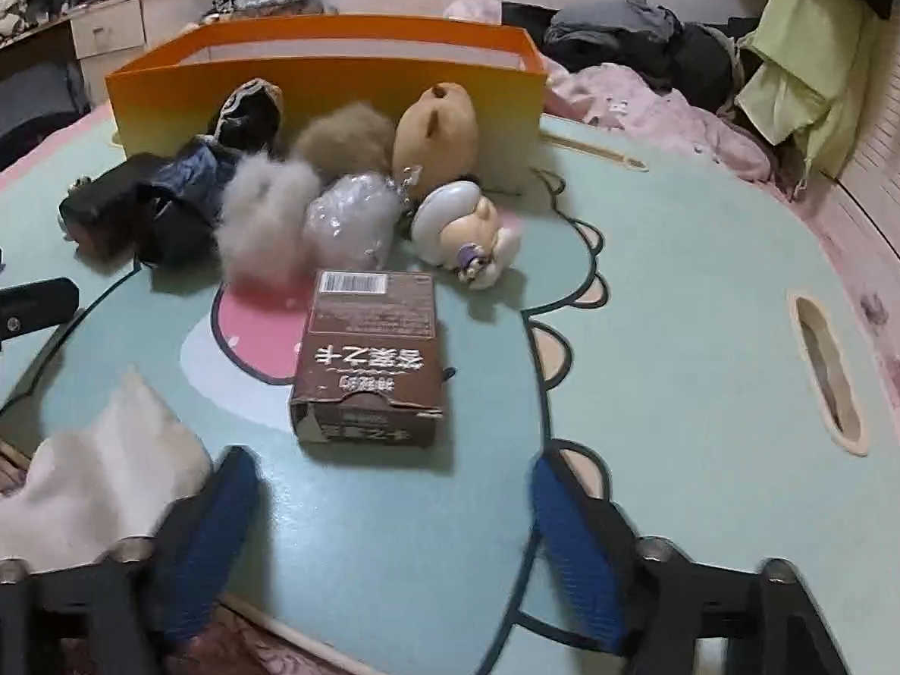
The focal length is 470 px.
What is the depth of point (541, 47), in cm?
88.1
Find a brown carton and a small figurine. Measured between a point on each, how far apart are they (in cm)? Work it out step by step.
Brown carton: pixel (368, 359), depth ≈ 12.4 cm
Small figurine: pixel (469, 237), depth ≈ 15.9 cm
Difference in the image plane ≈ 5.3 cm
Depth difference = 15.9 - 12.4 = 3.5 cm
Distance = √(difference in the image plane² + depth difference²) = √(5.3² + 3.5²) = 6.4 cm
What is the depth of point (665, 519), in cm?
11.0
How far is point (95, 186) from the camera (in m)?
0.180
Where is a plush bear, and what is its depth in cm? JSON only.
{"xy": [436, 131], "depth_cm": 15.7}
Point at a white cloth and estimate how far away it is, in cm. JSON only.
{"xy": [91, 494], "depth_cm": 9.7}
